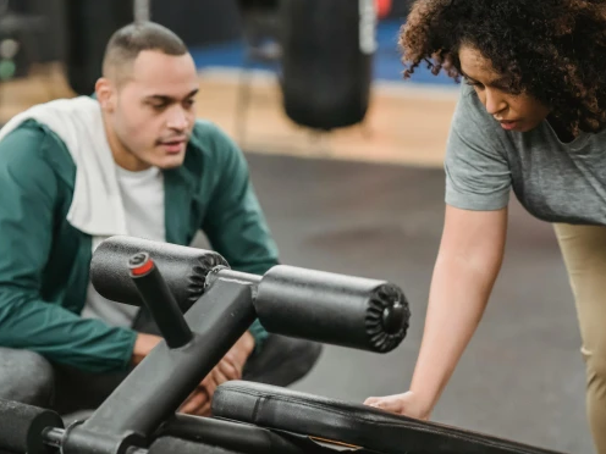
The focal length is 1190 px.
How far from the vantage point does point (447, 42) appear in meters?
1.51

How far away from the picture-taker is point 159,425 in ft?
3.84

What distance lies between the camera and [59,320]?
6.53 ft

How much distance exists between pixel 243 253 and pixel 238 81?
5.98 meters

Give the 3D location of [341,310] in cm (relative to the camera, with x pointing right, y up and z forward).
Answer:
(4, -8, 110)

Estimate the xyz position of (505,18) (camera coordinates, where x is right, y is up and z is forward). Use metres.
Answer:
(0.24, 0.25, 1.43)

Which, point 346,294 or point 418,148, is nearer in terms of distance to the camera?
point 346,294

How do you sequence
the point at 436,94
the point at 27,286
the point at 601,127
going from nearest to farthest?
the point at 601,127 < the point at 27,286 < the point at 436,94

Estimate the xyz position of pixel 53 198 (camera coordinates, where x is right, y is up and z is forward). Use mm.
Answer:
(-429, 49, 2057)

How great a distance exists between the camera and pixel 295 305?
1.14 meters

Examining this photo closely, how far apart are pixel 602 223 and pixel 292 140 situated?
4.58 m

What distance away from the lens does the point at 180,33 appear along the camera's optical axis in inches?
364

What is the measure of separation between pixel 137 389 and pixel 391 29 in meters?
9.15

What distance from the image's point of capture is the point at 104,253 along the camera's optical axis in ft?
4.18

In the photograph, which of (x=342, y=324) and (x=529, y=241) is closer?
(x=342, y=324)

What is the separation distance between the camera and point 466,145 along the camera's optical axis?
1699 millimetres

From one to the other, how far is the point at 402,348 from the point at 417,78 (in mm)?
4797

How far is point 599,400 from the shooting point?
6.07 ft

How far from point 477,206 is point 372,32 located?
4.08 meters

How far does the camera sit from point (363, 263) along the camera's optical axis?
13.3 ft

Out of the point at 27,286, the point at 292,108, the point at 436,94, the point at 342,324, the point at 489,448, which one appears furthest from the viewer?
the point at 436,94

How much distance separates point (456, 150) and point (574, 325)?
1.82 m

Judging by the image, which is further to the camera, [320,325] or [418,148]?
[418,148]
